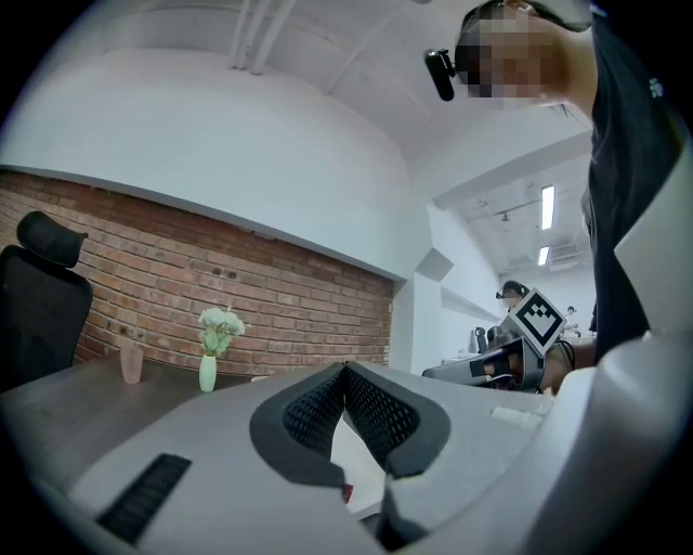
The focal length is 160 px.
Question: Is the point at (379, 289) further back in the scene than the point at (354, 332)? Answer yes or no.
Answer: Yes

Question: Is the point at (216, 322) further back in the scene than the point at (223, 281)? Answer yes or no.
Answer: No

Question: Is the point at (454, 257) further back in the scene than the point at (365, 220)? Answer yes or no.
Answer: Yes

